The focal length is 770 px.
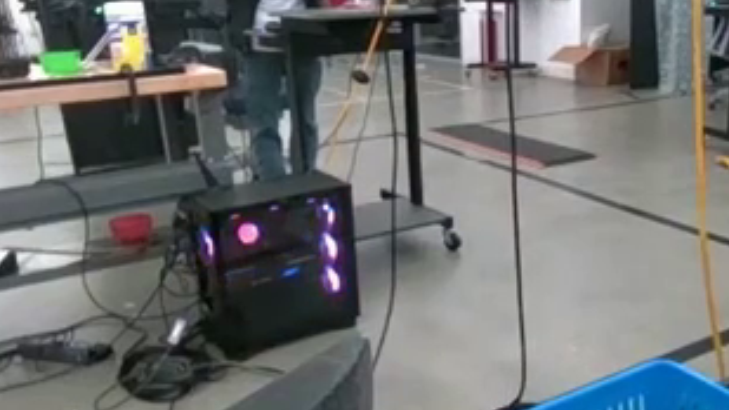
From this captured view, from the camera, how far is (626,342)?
1.78 m

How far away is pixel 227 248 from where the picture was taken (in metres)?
1.97

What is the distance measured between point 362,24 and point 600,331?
1.13 m

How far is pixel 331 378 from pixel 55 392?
6.442 feet

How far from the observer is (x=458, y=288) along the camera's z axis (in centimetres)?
221.5

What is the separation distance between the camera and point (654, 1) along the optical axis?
14.171 ft

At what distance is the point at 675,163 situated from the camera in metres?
3.15

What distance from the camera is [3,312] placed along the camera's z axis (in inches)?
92.14

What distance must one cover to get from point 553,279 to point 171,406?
1.08 meters

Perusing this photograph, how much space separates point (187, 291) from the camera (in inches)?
92.94

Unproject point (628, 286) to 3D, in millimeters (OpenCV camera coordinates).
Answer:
(752, 232, 2087)

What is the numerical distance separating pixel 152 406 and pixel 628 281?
128.7 centimetres

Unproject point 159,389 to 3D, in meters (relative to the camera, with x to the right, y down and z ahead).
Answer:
(-0.466, 0.431, 1.846)

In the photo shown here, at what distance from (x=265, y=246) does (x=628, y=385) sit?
1.69 meters

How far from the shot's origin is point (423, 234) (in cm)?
263.5

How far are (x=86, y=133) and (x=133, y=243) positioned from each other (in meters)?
0.64

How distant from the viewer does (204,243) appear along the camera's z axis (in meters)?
1.99

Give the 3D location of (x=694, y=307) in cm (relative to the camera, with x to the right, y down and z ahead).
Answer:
(88.2, 27.5, 192.9)
